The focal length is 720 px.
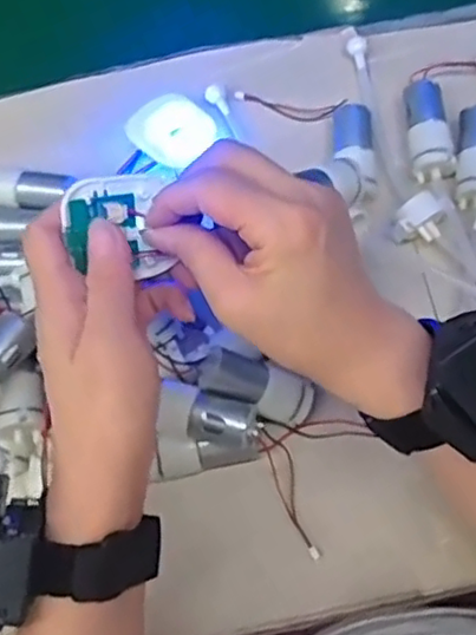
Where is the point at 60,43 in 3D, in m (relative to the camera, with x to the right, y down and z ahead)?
(-0.206, -0.319, 0.814)

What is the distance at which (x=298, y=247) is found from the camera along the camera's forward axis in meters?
0.277

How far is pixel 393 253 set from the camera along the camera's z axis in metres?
0.421

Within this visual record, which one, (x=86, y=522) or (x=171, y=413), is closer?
(x=86, y=522)

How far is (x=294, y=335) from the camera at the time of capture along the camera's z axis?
297mm

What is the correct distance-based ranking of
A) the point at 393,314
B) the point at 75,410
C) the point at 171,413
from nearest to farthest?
1. the point at 75,410
2. the point at 393,314
3. the point at 171,413

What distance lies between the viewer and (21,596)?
0.938ft

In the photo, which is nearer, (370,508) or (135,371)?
(135,371)

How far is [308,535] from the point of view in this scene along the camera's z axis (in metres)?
0.391

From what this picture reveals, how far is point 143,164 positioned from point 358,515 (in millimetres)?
243

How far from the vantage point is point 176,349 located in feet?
1.333

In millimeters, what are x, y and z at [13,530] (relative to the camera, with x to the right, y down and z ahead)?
(-85, 80, 289)

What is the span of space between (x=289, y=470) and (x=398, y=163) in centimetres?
19.6

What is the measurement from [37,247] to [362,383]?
15.1 centimetres

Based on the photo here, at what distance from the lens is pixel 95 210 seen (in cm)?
31.2

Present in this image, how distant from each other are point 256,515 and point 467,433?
14.6 centimetres

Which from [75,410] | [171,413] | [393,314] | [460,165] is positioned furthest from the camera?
[460,165]

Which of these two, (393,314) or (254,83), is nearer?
(393,314)

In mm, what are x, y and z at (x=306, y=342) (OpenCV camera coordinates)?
(29, 10, 298)

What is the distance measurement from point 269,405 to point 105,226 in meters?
0.137

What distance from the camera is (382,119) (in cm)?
44.3

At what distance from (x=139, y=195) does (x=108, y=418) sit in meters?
0.099

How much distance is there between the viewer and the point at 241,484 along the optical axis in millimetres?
394
